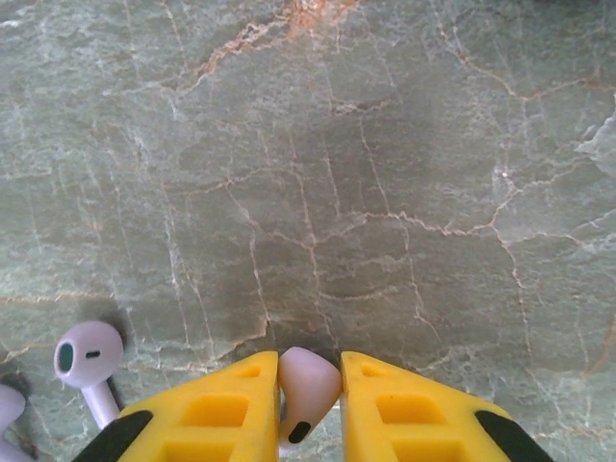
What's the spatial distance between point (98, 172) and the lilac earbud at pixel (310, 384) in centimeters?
Approx. 7.1 centimeters
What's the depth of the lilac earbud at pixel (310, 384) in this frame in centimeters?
Approx. 8.3 centimeters
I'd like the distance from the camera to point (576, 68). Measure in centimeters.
Approx. 7.4 centimeters
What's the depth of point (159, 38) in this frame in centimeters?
Approx. 8.3 centimeters
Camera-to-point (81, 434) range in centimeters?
Approx. 11.0 centimeters
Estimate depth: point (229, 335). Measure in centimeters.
Approx. 9.7 centimeters
